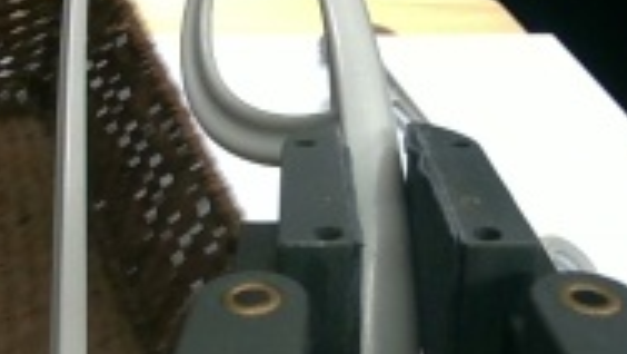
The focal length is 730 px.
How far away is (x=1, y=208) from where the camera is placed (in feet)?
1.17

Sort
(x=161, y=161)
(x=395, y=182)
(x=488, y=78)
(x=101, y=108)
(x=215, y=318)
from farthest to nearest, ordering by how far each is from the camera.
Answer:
(x=488, y=78) > (x=101, y=108) > (x=161, y=161) > (x=395, y=182) > (x=215, y=318)

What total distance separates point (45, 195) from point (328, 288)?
32.5cm

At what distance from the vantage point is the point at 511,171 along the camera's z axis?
0.60 m

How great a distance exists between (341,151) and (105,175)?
269 mm

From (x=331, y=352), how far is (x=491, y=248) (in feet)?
0.07

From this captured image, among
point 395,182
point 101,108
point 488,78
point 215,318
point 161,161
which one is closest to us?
point 215,318

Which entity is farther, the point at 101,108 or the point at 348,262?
the point at 101,108

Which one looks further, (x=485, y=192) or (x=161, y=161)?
(x=161, y=161)

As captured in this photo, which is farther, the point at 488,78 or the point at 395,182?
the point at 488,78

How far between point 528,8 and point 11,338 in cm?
131.0

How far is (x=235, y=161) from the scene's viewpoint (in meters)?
0.46

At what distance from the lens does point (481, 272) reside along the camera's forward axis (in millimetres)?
78

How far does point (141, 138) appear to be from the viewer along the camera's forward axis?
12.41 inches

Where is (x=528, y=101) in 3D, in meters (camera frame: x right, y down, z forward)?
(0.207, -0.073, 0.693)

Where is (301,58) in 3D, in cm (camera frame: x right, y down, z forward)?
(-0.9, -9.4, 56.7)

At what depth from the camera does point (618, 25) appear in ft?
4.29

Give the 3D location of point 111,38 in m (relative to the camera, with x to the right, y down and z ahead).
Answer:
(-0.091, -0.063, 0.323)

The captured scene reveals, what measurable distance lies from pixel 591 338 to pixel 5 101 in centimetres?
38.7

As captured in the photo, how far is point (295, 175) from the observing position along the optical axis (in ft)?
0.31

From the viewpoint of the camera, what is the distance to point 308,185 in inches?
3.57

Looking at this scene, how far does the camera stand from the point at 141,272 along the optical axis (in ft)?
1.09

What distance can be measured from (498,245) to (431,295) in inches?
0.49
